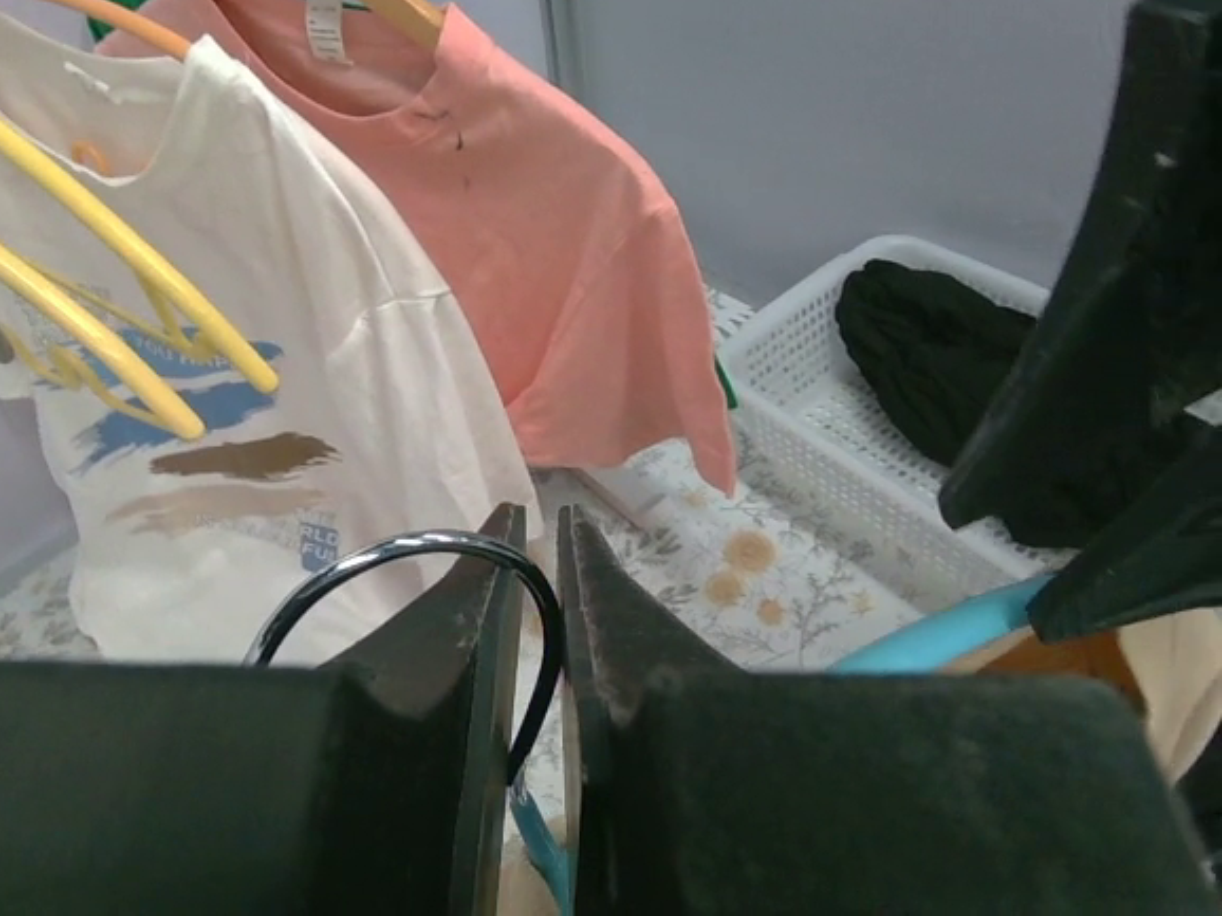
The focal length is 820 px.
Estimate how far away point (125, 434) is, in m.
0.607
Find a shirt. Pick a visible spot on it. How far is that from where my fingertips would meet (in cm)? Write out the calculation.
Where the fingertips would meet: at (530, 522), depth ≈ 14.9 cm
Shirt: at (557, 240), depth ≈ 47.2 cm
Ahead = object depth − fingertip depth = 47.2 − 14.9 = 32.3 cm
Right of the fingertips ≈ 0.7 cm
Down from the fingertips ≈ -12.2 cm
Distance = √(ahead² + right² + down²) = √(32.3² + 0.7² + (-12.2)²) = 34.5 cm
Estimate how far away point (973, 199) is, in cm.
68.7
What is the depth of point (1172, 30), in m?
0.152
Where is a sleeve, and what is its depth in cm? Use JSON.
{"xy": [626, 381], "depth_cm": 54.0}
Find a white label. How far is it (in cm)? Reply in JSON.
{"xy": [322, 7], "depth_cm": 46.5}
